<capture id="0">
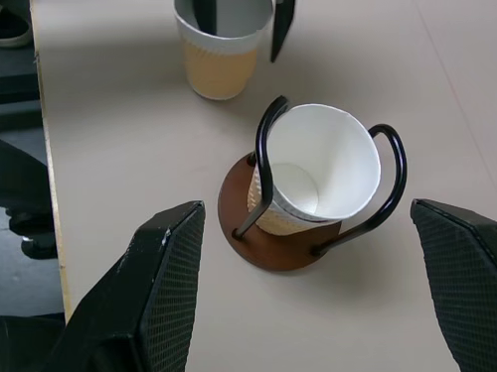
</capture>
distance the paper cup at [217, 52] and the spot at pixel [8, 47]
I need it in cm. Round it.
About 106 centimetres
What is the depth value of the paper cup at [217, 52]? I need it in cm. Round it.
About 28 centimetres
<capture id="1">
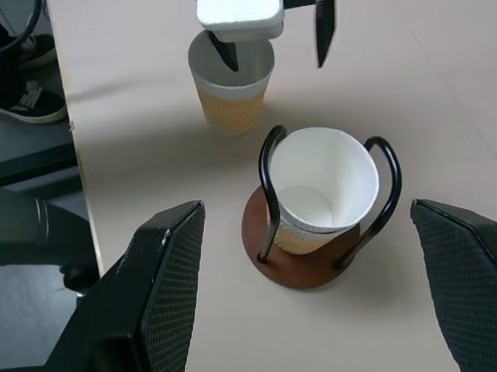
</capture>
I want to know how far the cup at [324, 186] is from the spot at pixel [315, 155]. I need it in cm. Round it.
About 4 centimetres
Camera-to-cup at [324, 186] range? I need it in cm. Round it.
About 32 centimetres
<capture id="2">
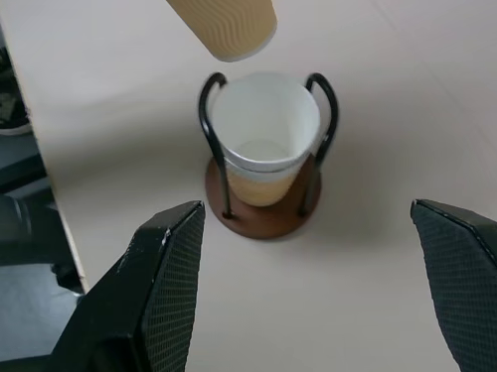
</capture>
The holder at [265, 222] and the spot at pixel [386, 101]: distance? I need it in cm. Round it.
About 18 centimetres
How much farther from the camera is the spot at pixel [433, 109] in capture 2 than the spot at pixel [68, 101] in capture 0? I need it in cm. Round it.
6 centimetres
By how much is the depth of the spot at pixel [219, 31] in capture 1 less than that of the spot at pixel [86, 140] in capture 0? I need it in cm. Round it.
11 centimetres
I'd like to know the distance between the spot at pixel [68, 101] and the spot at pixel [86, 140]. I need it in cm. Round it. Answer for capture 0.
About 4 centimetres
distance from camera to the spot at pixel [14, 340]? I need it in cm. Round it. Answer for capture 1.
About 99 centimetres
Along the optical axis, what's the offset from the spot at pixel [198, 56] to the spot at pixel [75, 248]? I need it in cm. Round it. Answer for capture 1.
About 28 centimetres
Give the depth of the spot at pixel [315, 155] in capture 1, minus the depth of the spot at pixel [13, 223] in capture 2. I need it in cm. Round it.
-24 centimetres
